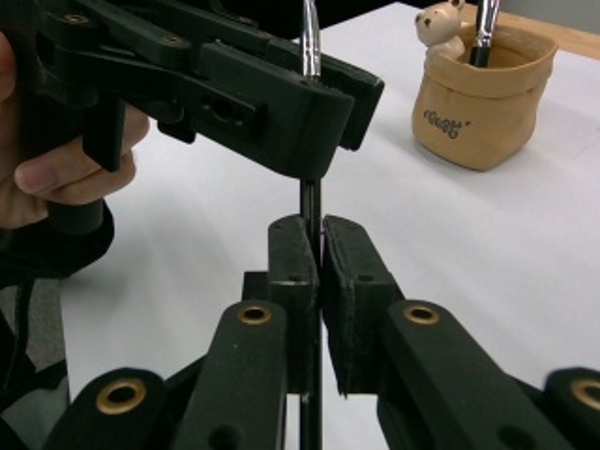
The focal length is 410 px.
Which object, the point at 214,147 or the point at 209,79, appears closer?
the point at 209,79

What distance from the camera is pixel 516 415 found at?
0.162 ft

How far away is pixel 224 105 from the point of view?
107mm

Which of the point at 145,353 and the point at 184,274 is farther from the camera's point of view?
the point at 184,274

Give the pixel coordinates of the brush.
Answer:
(310,201)

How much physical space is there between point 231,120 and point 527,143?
28.8 centimetres

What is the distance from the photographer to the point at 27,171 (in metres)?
0.161

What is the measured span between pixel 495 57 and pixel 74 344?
344 millimetres

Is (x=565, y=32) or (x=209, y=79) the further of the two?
(x=565, y=32)

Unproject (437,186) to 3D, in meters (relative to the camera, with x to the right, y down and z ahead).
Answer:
(0.098, -0.027, 0.296)

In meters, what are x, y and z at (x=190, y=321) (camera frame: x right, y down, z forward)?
(-0.065, 0.057, 0.238)

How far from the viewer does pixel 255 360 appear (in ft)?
0.193

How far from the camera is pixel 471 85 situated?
26.1 centimetres

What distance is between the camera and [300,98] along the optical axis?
0.097m

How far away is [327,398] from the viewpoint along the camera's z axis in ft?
0.647

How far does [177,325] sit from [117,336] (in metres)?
0.037

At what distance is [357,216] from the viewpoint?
0.933ft

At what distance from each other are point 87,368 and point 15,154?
0.123 meters
